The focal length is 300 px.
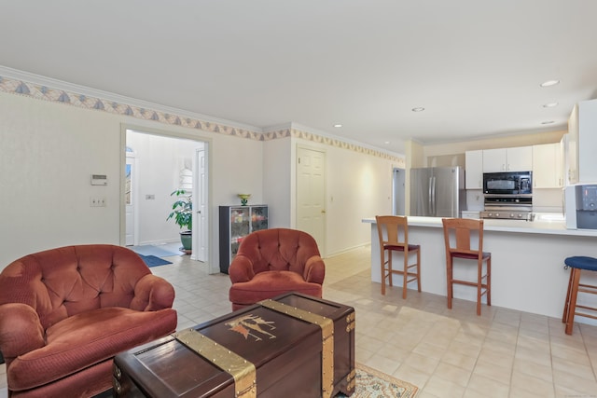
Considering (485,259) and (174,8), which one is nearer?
(174,8)

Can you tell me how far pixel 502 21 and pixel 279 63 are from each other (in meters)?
1.74

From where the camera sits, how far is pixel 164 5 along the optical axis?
1.92m

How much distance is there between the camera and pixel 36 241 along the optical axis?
3.07 m

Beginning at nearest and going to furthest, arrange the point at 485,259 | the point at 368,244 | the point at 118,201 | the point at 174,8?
the point at 174,8, the point at 485,259, the point at 118,201, the point at 368,244

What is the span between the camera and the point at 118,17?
2.04m

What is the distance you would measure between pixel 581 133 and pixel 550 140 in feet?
9.32

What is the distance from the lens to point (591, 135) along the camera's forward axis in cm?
300

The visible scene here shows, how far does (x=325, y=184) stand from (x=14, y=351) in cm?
479

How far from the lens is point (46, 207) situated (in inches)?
122

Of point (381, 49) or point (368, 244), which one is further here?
point (368, 244)

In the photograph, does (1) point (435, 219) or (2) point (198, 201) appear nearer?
(1) point (435, 219)

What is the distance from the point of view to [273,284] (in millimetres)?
2520

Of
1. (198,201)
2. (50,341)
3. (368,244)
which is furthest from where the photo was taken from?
(368,244)

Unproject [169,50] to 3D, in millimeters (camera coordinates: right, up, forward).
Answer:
(-1088, 1249, 2510)

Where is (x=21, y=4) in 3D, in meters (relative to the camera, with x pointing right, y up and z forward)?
(-1.77, 1.25, 1.91)

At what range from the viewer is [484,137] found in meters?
5.90

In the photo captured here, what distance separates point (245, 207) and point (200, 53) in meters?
2.73

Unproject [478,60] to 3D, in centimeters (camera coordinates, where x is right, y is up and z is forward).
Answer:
(162, 124, 267)

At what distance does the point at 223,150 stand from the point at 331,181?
2.21 metres

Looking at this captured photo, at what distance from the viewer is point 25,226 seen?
298 centimetres

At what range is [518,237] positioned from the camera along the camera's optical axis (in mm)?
3148

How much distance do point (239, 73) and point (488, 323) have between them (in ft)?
11.2
